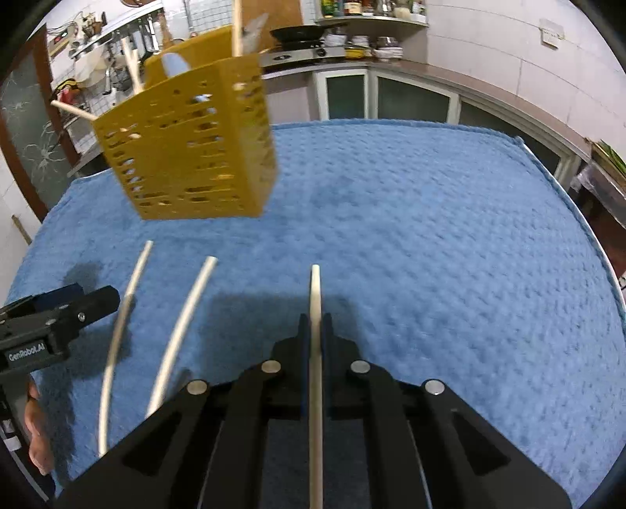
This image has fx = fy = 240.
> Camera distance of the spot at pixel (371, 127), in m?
approximately 0.30m
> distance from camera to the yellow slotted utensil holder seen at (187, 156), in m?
approximately 0.15m
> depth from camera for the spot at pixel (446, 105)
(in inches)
approximately 28in
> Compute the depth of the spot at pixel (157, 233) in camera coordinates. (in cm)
approximately 20cm
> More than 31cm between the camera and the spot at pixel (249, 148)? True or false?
false
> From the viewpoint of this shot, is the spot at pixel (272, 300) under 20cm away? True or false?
true
